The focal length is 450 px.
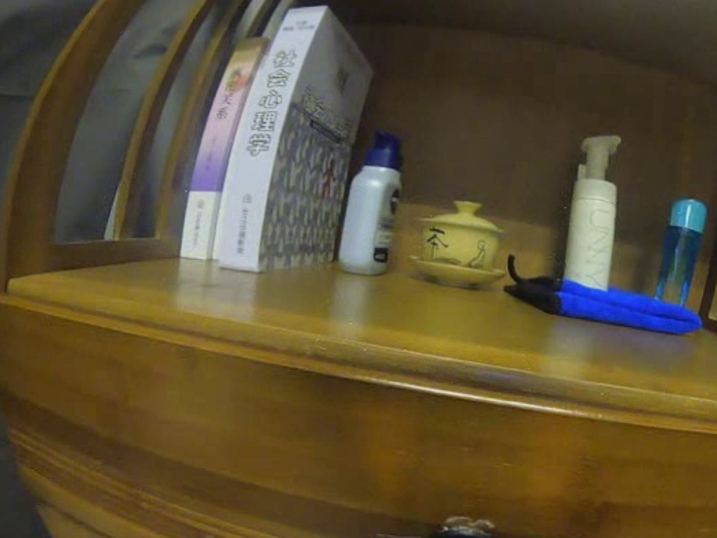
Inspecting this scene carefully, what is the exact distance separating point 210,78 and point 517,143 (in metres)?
0.325

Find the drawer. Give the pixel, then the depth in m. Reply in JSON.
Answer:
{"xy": [446, 471], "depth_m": 0.137}

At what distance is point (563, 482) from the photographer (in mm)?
126

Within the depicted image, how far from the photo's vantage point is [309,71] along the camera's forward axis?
0.313 meters

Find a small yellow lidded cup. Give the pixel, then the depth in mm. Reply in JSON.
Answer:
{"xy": [460, 238], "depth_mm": 358}

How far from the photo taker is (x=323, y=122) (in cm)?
36.8

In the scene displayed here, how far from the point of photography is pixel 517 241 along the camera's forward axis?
45.9cm

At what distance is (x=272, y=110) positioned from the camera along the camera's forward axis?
0.303 metres

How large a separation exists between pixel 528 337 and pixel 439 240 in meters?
0.177

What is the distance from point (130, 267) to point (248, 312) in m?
0.155

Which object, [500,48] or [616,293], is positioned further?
[500,48]

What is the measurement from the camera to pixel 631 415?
0.124 m

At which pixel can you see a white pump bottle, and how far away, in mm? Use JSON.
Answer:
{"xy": [591, 218], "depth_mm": 366}

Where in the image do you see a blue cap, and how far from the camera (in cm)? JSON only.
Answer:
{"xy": [385, 151], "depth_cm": 36.8}

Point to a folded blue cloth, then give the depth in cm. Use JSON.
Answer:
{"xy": [617, 304], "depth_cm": 28.9}

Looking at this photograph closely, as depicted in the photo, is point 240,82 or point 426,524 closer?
point 426,524

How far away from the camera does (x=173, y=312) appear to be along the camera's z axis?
6.83 inches

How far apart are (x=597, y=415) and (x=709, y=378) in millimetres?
88

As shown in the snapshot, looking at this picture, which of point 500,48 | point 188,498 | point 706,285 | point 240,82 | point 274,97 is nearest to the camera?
point 188,498

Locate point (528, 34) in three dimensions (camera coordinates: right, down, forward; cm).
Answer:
(17.7, -34.5, 45.3)

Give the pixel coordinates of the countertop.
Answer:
(446, 341)

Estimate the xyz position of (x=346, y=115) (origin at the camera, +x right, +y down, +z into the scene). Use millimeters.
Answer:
(-18, -172, 415)

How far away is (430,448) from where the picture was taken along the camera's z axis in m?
0.139
